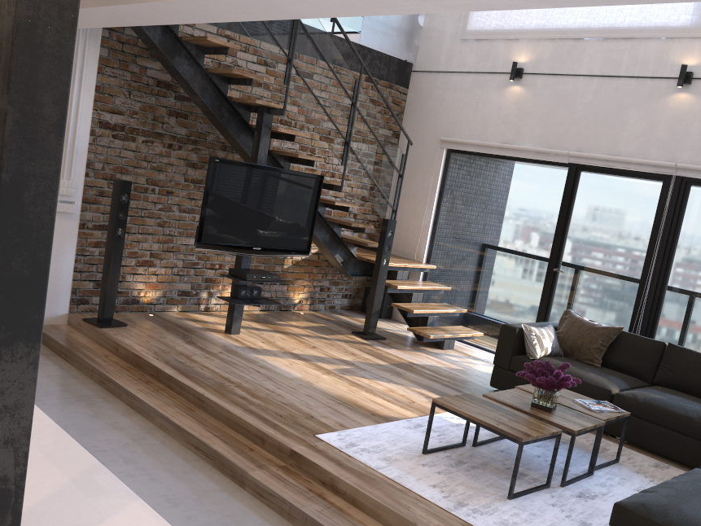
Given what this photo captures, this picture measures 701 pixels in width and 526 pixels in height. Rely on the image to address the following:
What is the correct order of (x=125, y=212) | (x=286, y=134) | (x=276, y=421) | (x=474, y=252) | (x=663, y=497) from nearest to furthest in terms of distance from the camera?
(x=663, y=497)
(x=276, y=421)
(x=125, y=212)
(x=286, y=134)
(x=474, y=252)

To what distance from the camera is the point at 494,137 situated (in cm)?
756

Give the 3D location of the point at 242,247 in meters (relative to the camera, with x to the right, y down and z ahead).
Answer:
(-0.91, -0.13, 6.13)

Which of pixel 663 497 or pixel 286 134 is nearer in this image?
pixel 663 497

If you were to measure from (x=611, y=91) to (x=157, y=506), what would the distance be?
5349 millimetres

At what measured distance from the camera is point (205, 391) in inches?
188

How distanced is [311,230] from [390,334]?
1.63 meters

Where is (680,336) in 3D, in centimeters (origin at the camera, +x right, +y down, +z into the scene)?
(286, 64, 618)

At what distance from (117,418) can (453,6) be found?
3309mm

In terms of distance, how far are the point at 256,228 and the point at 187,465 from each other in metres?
2.56

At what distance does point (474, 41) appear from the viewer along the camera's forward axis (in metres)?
7.80

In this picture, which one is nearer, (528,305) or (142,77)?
(142,77)

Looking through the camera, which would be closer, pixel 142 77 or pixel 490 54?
pixel 142 77

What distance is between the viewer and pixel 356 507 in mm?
3670

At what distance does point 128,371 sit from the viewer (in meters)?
5.23

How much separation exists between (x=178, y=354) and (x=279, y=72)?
243 cm

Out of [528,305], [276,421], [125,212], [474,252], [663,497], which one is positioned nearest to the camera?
[663,497]

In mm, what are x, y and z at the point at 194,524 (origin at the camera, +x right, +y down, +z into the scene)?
(-748, 1253, 3441)

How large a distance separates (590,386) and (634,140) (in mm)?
2431

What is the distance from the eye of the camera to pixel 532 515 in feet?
12.1

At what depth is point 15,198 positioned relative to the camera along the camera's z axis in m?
1.23

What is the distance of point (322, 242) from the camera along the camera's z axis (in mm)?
7293

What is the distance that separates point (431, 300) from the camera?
26.8 ft
